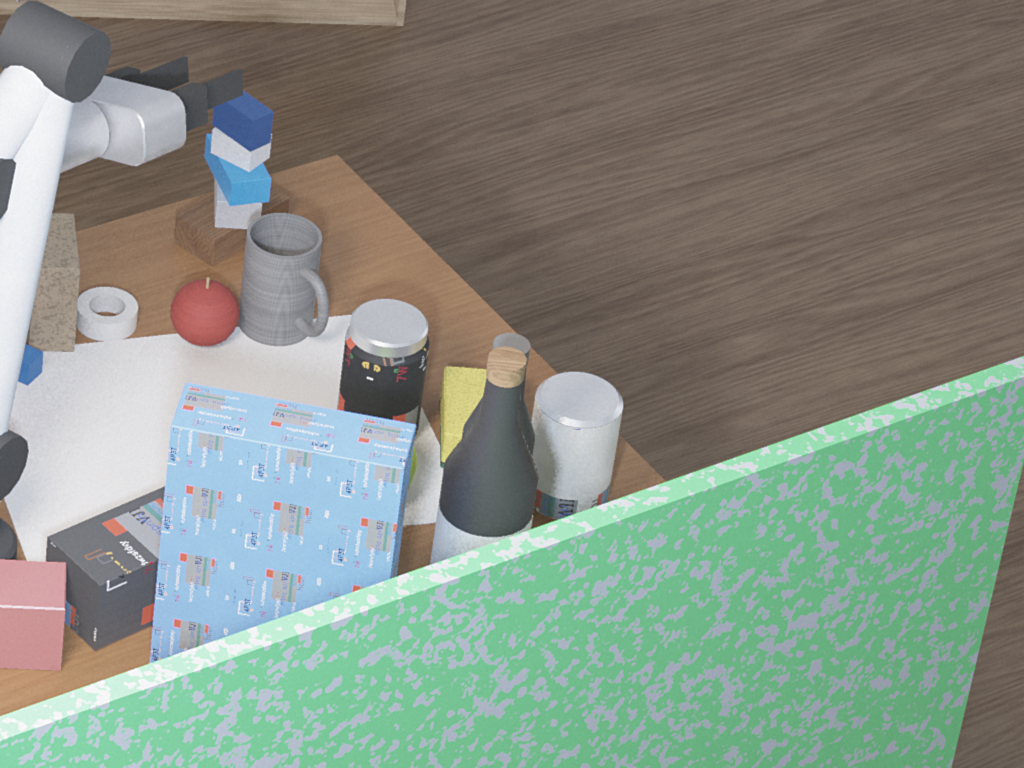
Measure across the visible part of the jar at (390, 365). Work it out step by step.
Real size ≈ 7.0 cm
Opposite edges: (343, 359), (425, 370)
Size in pixels = √((425 − 343)² + (370 − 359)²) = 83 px
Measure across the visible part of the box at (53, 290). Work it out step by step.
Real size ≈ 12.0 cm
Opposite edges: (50, 351), (59, 214)
Size in pixels = √((59 − 50)² + (351 − 214)²) = 137 px
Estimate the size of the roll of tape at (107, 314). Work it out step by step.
Real size ≈ 5.2 cm
Opposite edges: (77, 314), (136, 314)
Size in pixels = 136 − 77 = 59 px
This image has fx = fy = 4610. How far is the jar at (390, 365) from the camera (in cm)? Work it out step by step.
Depth = focal length × real size ÷ size in pixels = 4610 × 7.0 ÷ 83 = 388.8 cm
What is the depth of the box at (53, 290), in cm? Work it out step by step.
Depth = focal length × real size ÷ size in pixels = 4610 × 12.0 ÷ 137 = 403.8 cm
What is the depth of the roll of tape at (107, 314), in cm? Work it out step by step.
Depth = focal length × real size ÷ size in pixels = 4610 × 5.2 ÷ 59 = 406.3 cm
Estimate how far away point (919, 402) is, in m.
3.45
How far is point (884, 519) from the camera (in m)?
3.49
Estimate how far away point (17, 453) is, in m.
3.69
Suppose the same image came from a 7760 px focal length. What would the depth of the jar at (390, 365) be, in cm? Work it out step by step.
Depth = focal length × real size ÷ size in pixels = 7760 × 7.0 ÷ 83 = 654.5 cm
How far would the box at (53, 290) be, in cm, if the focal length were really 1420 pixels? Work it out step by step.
Depth = focal length × real size ÷ size in pixels = 1420 × 12.0 ÷ 137 = 124.4 cm
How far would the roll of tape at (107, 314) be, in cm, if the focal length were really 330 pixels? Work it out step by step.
Depth = focal length × real size ÷ size in pixels = 330 × 5.2 ÷ 59 = 29.1 cm
